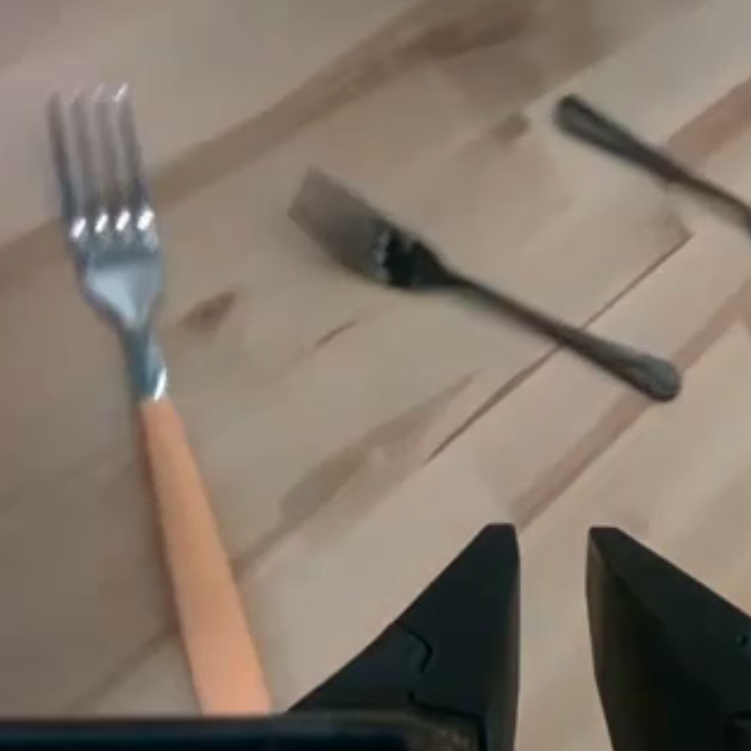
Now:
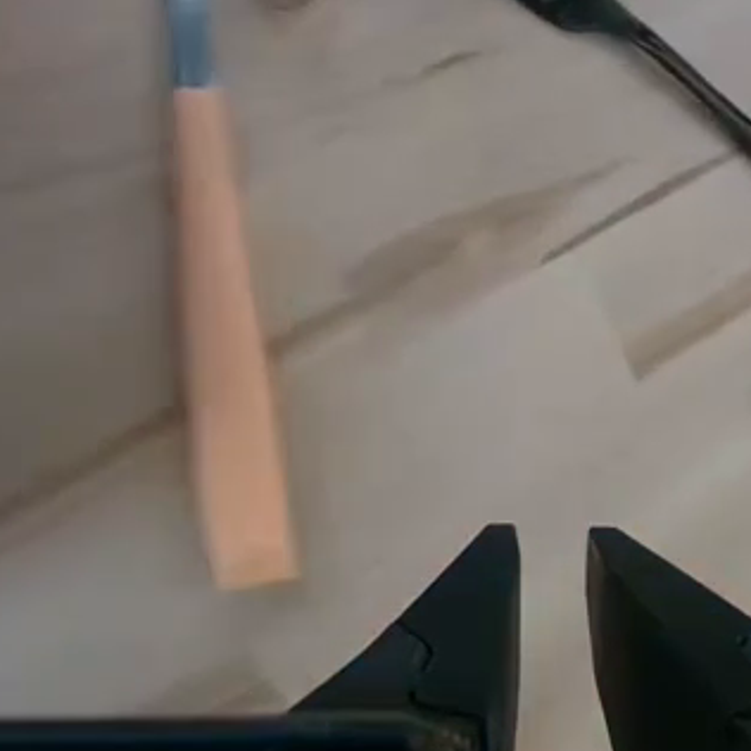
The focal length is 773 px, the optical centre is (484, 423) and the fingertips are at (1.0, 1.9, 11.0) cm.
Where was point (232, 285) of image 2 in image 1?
[199, 525]
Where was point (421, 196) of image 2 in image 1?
[329, 432]
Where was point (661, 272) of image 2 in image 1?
[522, 445]
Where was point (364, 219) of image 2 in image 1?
[290, 457]
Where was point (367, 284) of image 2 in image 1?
[299, 504]
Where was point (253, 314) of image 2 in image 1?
[218, 539]
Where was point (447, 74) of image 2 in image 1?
[332, 343]
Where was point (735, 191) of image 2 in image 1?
[565, 374]
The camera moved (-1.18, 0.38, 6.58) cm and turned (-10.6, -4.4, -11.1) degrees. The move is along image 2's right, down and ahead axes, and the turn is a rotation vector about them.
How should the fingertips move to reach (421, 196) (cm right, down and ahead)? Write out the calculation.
In image 1: (329, 432)
Lens distortion: small
Corrected for the turn = (329, 432) rotated by (10.6, 4.4, 11.1) degrees = (403, 265)
Shift in y = 265 - 196 = 69 px
Pixels from centre = 265 - 423 = -158 px
Depth = (focal length × move down - pixels from centre × move ahead) / shift = (773 × 0.38 - (-158) × 6.58) / 69 = (293.74 - (-1039.64)) / 69 = 1333.38 / 69 = 19.3 cm
Right of the camera = (x - centre x) × depth / focal length = (421 - 484) × 19.3 / 773 = -1.6 cm
Down from the camera = (y - centre y) × depth / focal length = (196 - 423) × 19.3 / 773 = -5.7 cm
From the fingertips = (right, down, depth) - fingertips = (-1.6, -5.7, 19.3) - (1.0, 1.9, 11.0) = (-2.6, -7.6, 8.3) cm
Between the fingers? no
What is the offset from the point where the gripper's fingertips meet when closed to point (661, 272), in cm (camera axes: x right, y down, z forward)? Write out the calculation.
In image 1: (522, 445)
Lens distortion: small
Corrected for the turn = (522, 445) rotated by (10.6, 4.4, 11.1) degrees = (591, 314)
Shift in x = 591 - 661 = -70 px
Pixels from centre = 591 - 484 = 107 px
Depth = (focal length × move right - pixels from centre × move ahead) / shift = (773 × (-1.18) - 107 × 6.58) / (-70) = (-912.14 - 704.06) / (-70) = -1616.2 / (-70) = 23.1 cm
Right of the camera = (x - centre x) × depth / focal length = (661 - 484) × 23.1 / 773 = 5.3 cm
Down from the camera = (y - centre y) × depth / focal length = (272 - 423) × 23.1 / 773 = -4.5 cm
From the fingertips = (right, down, depth) - fingertips = (5.3, -4.5, 23.1) - (1.0, 1.9, 11.0) = (4.3, -6.4, 12.1) cm
Between the fingers? no
